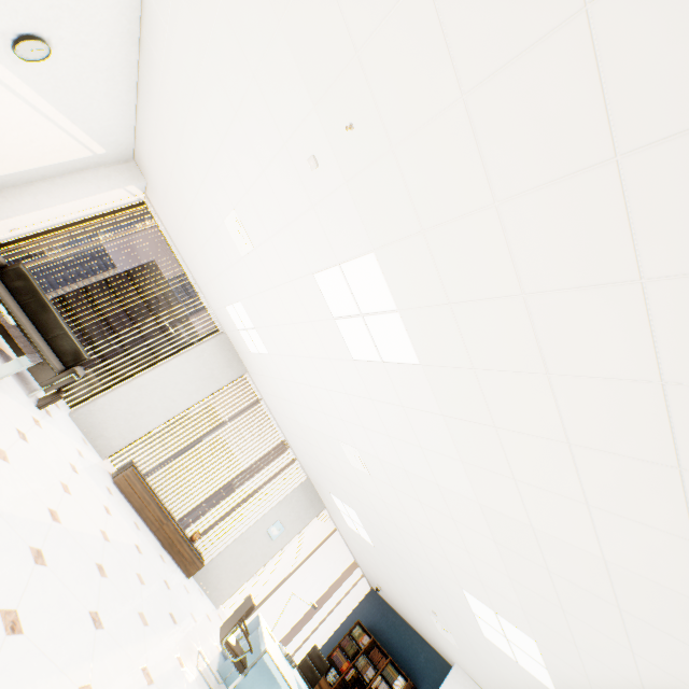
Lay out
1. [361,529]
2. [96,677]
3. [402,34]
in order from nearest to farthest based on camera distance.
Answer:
[402,34], [96,677], [361,529]

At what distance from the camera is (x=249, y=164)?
3254mm

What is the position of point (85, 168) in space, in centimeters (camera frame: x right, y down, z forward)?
(-420, -286, 559)

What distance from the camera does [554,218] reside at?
1.55 metres

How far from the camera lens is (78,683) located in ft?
7.34

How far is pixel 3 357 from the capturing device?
4.70 m

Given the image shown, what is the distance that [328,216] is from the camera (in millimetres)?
2756

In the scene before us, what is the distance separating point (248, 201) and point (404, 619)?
31.8 ft

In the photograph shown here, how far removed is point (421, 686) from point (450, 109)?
32.0 ft

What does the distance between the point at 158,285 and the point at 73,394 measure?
20.4 meters

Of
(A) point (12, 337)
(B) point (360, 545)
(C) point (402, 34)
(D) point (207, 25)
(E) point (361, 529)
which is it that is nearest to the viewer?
(C) point (402, 34)

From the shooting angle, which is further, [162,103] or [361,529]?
[361,529]

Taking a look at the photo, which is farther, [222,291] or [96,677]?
[222,291]

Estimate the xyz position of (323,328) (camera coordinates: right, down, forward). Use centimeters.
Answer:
(-23, -17, 381)

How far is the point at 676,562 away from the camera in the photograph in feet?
6.44

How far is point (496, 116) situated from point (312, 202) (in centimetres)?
161

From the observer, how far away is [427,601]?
6.07 meters

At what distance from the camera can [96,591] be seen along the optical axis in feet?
10.4

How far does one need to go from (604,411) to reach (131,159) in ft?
24.5

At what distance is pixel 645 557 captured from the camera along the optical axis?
2.11 metres

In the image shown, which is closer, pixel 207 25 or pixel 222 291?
pixel 207 25

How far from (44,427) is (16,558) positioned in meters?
2.64

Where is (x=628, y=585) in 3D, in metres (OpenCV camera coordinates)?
(1.92, 1.63, 2.33)
